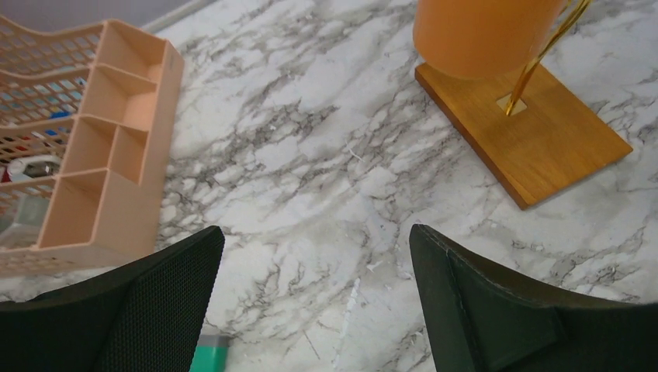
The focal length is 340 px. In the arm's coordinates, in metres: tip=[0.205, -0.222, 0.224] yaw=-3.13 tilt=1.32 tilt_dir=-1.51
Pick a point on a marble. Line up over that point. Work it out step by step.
Marble: at (323, 158)
Where the gripper would land: (362, 297)
Error right in the picture: about -0.040 m
Error up in the picture: about 0.164 m
Picture right, in the arm's axes = (cos(yaw), sin(yaw)) = (cos(-3.13), sin(-3.13)) = (-1.000, -0.012)
Picture up, in the arm's axes = (-sin(yaw), cos(yaw)) = (0.012, -1.000)
Move = error right * picture right + error up * picture up = -0.040 * (-1.000, -0.012) + 0.164 * (0.012, -1.000) = (0.042, -0.164) m
Target = tip + move = (0.205, -0.222) + (0.042, -0.164) = (0.247, -0.386) m
Distance to move = sqrt(0.042^2 + (-0.164)^2) = 0.169 m
Lined up to begin with (within 0.02 m)? 0.169 >= 0.02, so no
